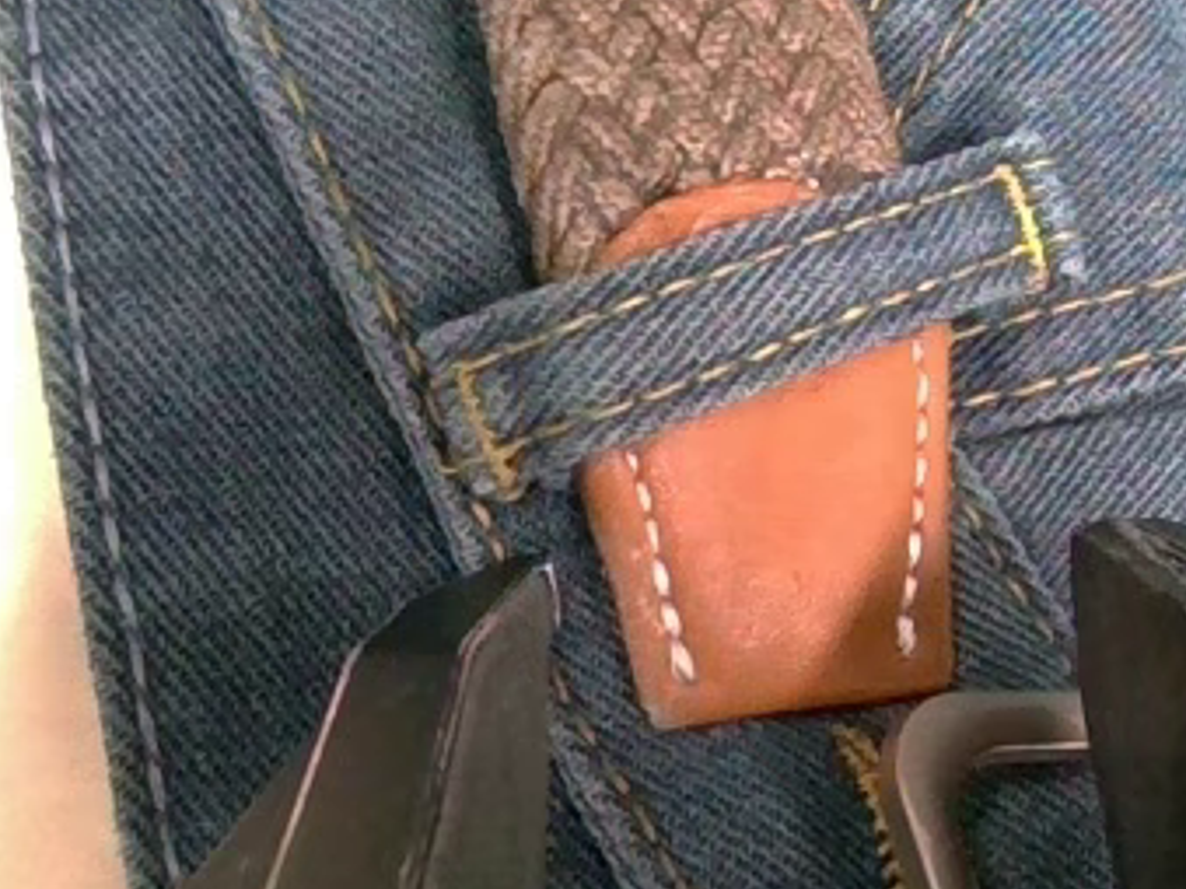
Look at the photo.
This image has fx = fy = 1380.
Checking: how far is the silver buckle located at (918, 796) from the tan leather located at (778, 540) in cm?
about 2.1 cm
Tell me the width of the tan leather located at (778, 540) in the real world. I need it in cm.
about 2.5 cm
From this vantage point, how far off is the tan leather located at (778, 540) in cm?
about 9.9 cm
